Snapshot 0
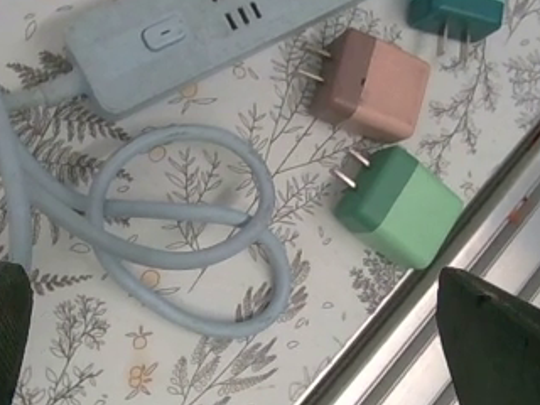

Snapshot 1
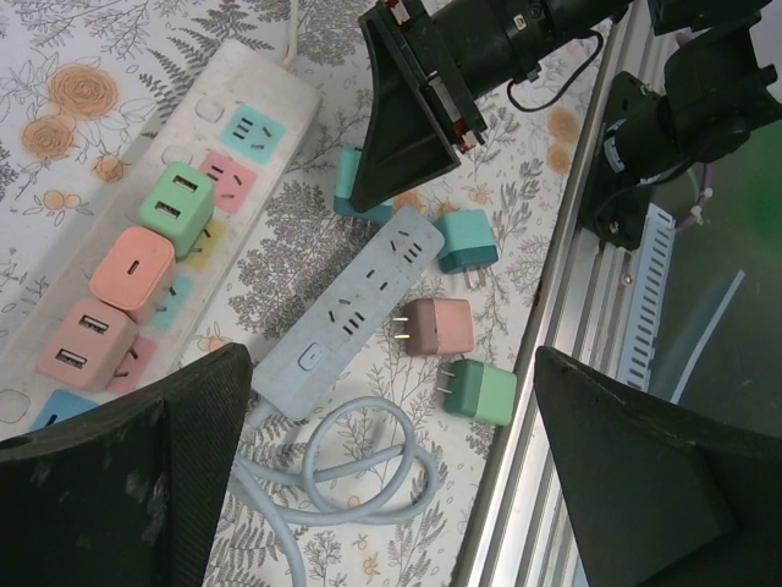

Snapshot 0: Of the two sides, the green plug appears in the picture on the right.
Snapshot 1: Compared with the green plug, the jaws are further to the right in the image.
